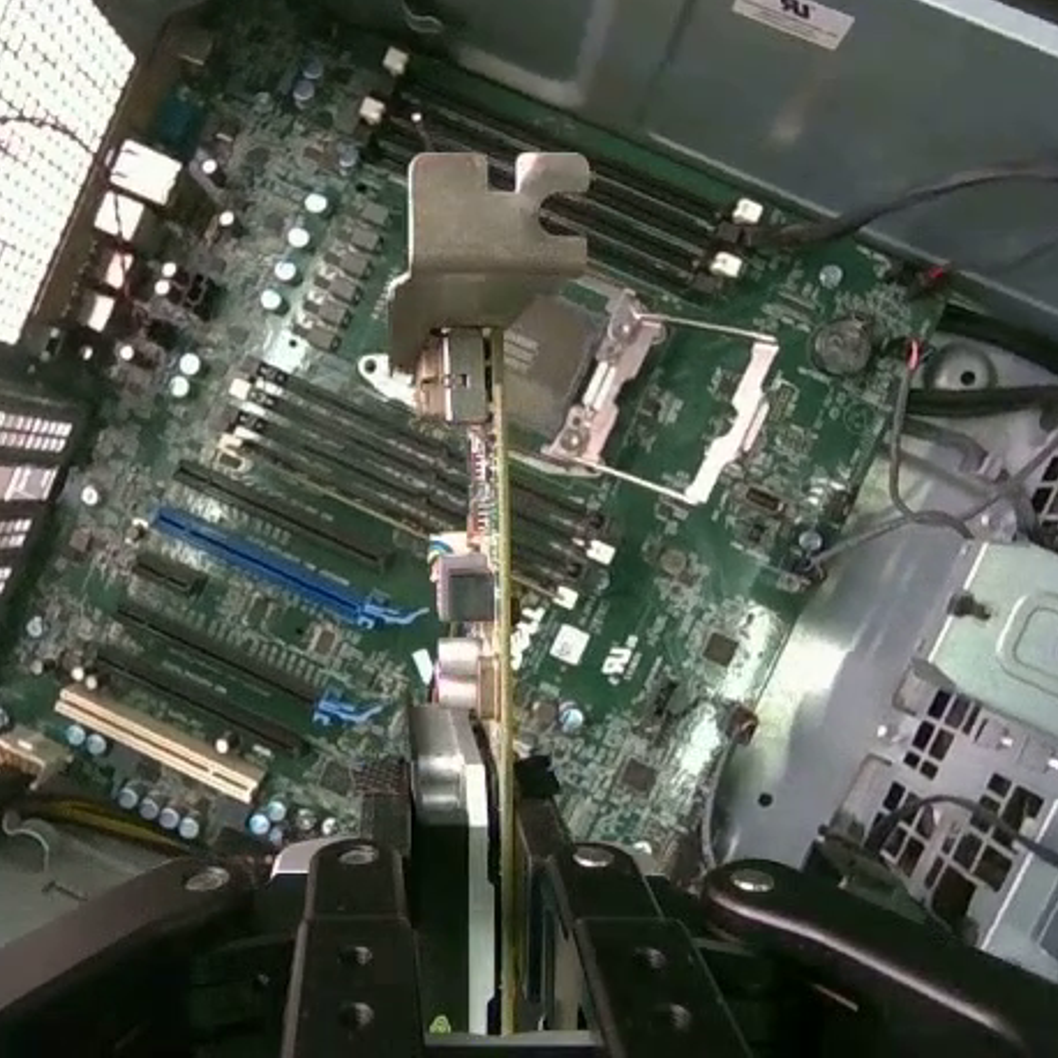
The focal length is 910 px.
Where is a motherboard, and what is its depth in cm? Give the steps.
Position in the image: (222, 647)
Endpoints: (106, 367), (783, 641)
Apparent size = √((783 - 106)² + (641 - 367)²) = 730 px
Actual size ≈ 28.6 cm
Depth = focal length · actual size / apparent size = 910 · 28.6 / 730 = 35.7 cm
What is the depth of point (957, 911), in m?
0.289
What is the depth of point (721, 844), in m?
0.364
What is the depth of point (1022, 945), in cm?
26.9
